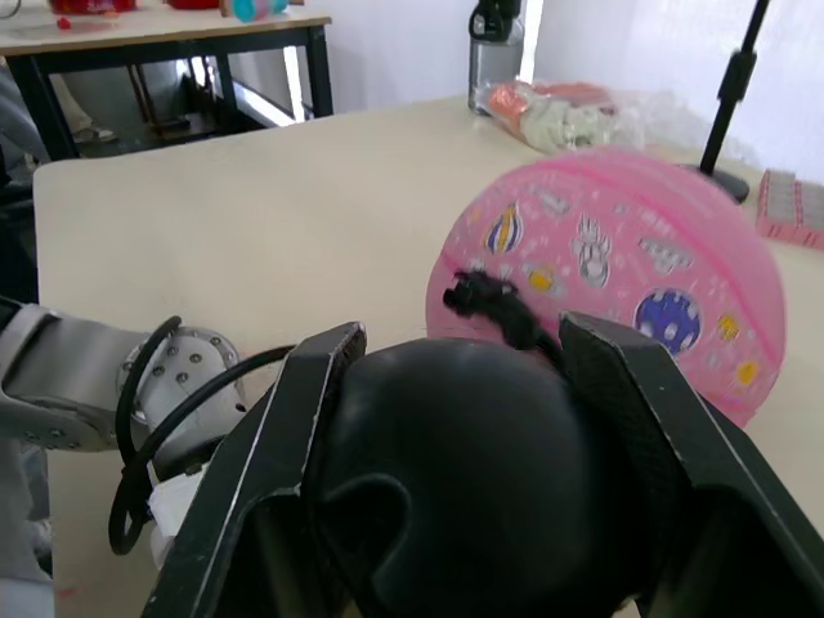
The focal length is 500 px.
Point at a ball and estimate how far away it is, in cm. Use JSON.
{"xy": [617, 258], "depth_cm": 19.9}
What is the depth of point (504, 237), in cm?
22.4
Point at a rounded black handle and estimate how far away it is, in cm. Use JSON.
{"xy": [452, 475], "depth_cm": 6.2}
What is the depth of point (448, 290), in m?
0.21
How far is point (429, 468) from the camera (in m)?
0.06
